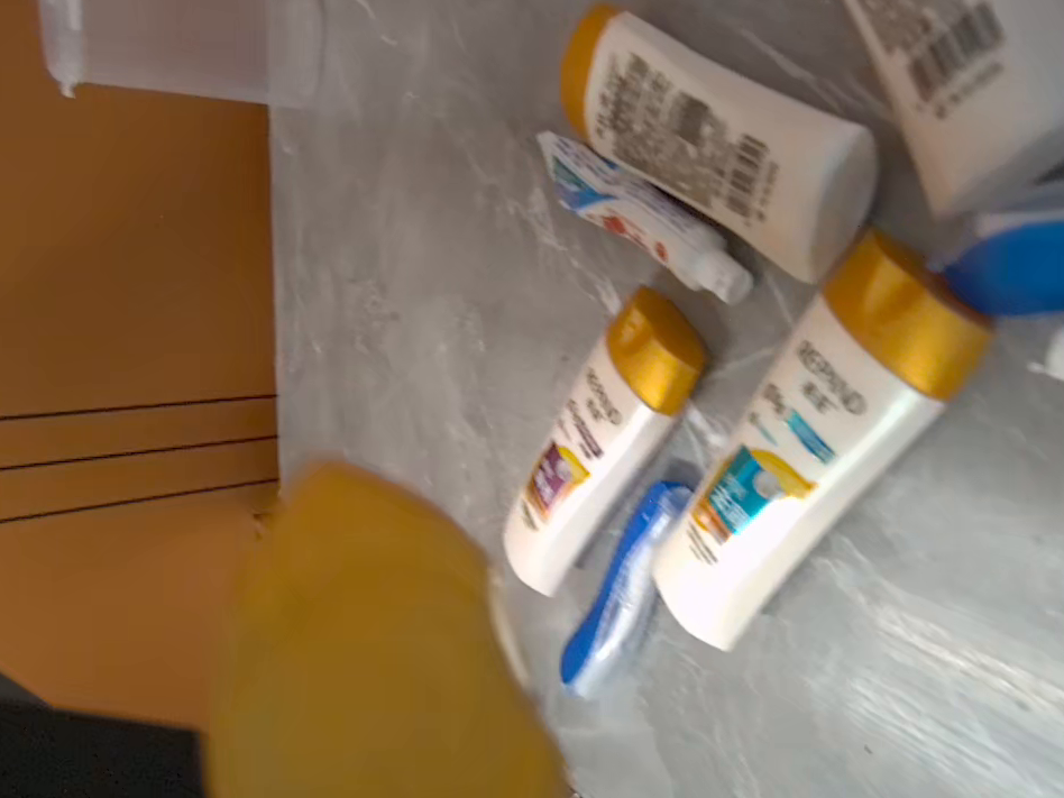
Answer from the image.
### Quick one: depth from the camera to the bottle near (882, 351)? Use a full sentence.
The distance from the camera to the bottle near (882, 351) is 181 mm.

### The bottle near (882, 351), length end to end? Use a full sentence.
Along its longest axis, the bottle near (882, 351) measures 118 mm.

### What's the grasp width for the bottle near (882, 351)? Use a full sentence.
To fit around the bottle near (882, 351), the fingers should spread 36 mm.

